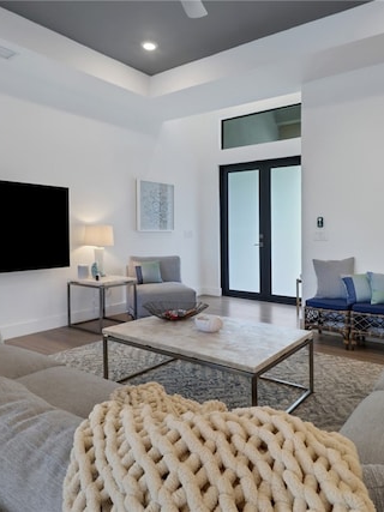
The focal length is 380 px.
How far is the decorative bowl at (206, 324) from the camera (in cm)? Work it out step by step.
Endpoints: (194, 323), (222, 324)
Physical size ~ 20.3 cm
Size in the image = sqrt((222 - 194)**2 + (324 - 323)**2) = 28 px
Depth = focal length * physical size / size in the image = 380 * 20.3 / 28 = 275.5 cm
